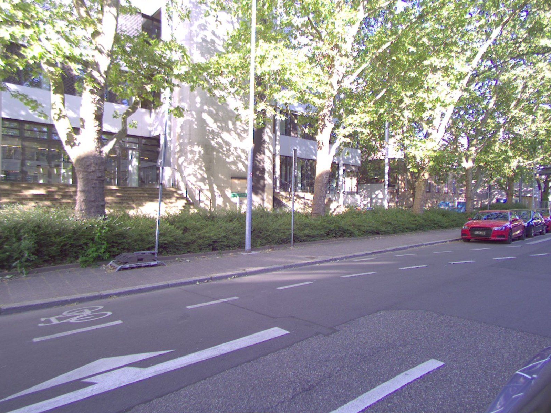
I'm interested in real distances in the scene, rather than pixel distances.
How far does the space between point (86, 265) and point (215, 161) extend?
12423 mm

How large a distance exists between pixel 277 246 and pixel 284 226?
100 cm

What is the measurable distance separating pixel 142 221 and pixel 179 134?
35.4 feet

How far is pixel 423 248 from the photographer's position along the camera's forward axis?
12.7m

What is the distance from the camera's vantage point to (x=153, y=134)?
21.0m

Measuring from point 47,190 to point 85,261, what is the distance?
27.5ft

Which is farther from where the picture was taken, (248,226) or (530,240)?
(530,240)

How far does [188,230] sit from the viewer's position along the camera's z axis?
989 cm

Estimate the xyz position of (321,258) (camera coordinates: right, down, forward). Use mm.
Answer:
(1293, 1425, 9763)

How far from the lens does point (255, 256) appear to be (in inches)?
374

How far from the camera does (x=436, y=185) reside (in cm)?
5750

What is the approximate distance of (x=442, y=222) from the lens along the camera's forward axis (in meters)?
20.4

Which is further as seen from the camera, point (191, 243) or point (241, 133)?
point (241, 133)

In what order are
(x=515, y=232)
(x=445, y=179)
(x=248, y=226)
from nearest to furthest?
1. (x=248, y=226)
2. (x=515, y=232)
3. (x=445, y=179)

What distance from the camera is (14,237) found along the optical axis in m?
6.42

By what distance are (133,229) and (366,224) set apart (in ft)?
33.6

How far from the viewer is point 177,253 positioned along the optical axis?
8.91 meters

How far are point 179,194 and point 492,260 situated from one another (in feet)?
44.9

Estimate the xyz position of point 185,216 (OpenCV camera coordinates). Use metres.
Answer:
(-2.86, 0.30, 10.71)

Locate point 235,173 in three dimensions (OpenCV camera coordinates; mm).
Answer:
(-2388, -1848, 20031)

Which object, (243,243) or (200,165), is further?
(200,165)

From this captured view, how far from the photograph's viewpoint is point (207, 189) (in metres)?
18.7

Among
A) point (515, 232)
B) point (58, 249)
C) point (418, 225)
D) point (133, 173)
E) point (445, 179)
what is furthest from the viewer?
point (445, 179)
